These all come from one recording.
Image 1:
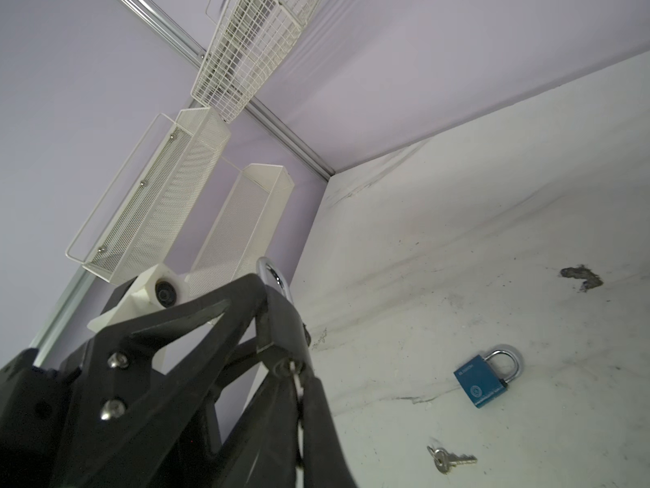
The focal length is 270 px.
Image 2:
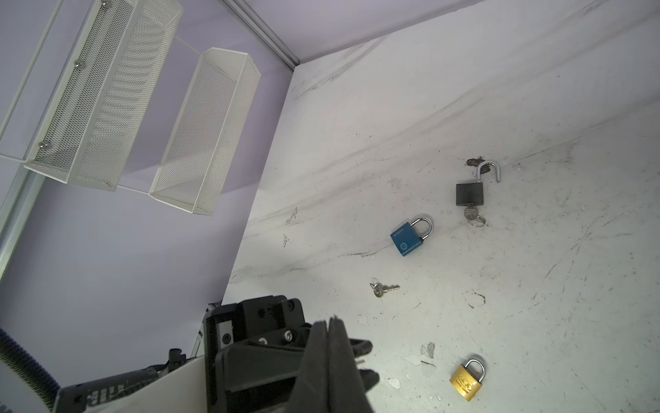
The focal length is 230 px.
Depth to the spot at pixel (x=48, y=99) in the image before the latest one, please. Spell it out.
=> Four hundred thirty-nine millimetres.
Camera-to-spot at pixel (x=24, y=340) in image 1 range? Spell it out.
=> Four hundred nine millimetres.
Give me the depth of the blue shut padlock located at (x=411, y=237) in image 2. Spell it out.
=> Three hundred forty-seven millimetres.
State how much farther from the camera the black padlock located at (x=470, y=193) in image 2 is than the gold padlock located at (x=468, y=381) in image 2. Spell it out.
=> Forty-nine millimetres.
